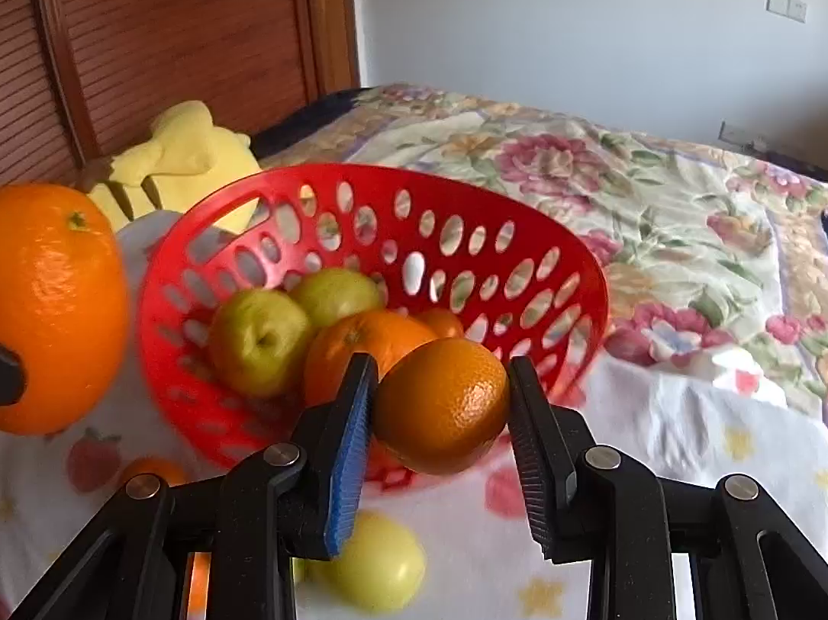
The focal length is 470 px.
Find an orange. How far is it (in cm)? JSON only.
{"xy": [441, 406], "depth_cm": 10.0}
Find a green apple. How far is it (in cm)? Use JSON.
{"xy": [262, 333], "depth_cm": 21.5}
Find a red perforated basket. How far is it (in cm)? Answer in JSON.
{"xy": [471, 251], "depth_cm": 31.8}
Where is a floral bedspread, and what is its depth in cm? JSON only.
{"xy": [708, 244], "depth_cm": 82.7}
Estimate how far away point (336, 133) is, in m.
1.150
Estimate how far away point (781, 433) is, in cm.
23.3
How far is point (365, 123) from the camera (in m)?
1.192
